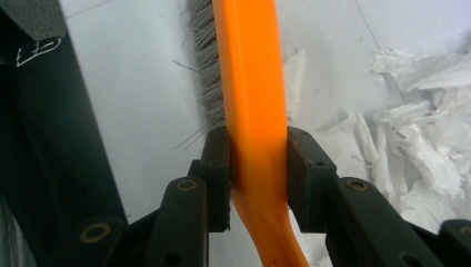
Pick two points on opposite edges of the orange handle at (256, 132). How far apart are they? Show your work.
Physical size ≈ 2.1 cm
Edge pixels: (230, 136), (285, 129)
Size in the image = √((285 − 230)² + (136 − 129)²) = 55 px
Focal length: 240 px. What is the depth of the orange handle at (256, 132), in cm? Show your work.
Distance from the camera = focal length × physical size / size in the image = 240 × 2.1 / 55 = 9.2 cm
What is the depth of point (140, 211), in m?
0.157
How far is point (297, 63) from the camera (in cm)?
16.5
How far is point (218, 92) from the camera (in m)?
0.153
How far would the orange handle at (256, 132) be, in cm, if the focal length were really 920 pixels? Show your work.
Distance from the camera = focal length × physical size / size in the image = 920 × 2.1 / 55 = 35.1 cm
